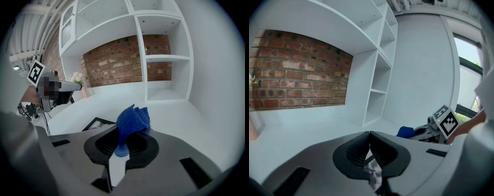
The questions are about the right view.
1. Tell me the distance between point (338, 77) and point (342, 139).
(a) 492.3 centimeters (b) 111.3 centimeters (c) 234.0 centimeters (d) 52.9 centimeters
(d)
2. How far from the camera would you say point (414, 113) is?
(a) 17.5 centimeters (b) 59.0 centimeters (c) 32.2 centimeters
(b)
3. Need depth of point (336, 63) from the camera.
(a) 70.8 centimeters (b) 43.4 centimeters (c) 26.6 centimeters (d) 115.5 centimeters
(b)
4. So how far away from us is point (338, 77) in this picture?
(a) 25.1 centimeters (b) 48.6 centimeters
(b)
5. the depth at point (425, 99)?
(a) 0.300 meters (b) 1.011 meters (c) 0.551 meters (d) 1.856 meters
(c)
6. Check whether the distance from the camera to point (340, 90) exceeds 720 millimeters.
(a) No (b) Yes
(a)
